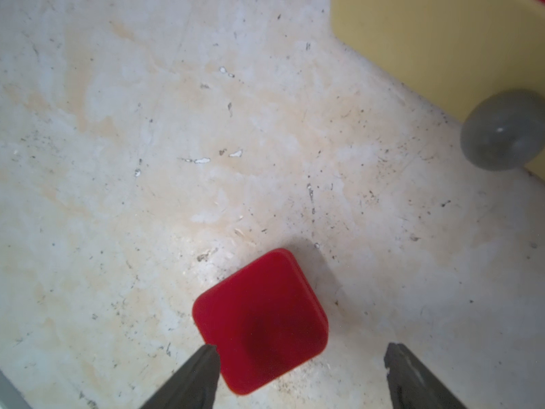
tcp to the red rounded-square box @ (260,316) along the approach axis, how far
The remaining forward travel before the fingers are even with the red rounded-square box is 1.7 centimeters.
tcp to the grey knob along the approach axis, how far
The remaining forward travel before the fingers are even with the grey knob is 2.3 centimeters.
Shift the hand to face the grey knob: how much over and up or down?
Before approaching the grey knob, the arm must first move 7.1 centimeters right and 7.8 centimeters up.
